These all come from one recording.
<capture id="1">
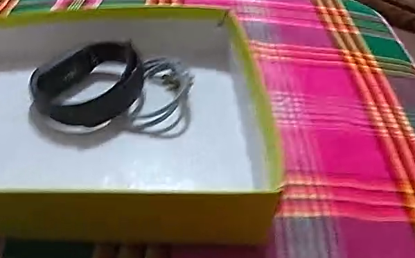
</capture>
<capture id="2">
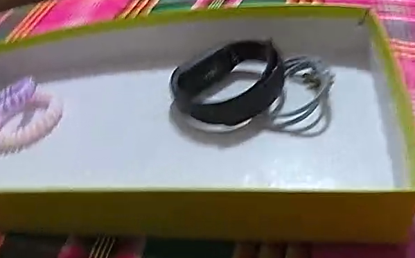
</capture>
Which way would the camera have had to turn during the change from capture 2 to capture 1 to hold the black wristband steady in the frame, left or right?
left
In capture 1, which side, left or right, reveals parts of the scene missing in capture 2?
right
